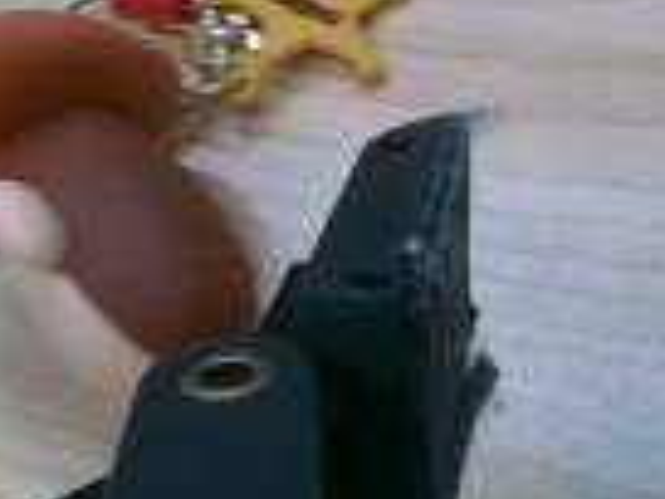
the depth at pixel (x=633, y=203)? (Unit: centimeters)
14.0 cm

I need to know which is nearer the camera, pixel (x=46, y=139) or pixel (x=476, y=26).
Pixel (x=46, y=139)

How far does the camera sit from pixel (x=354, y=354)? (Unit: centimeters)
7.4 cm

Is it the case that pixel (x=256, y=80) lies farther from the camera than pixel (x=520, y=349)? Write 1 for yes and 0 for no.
1

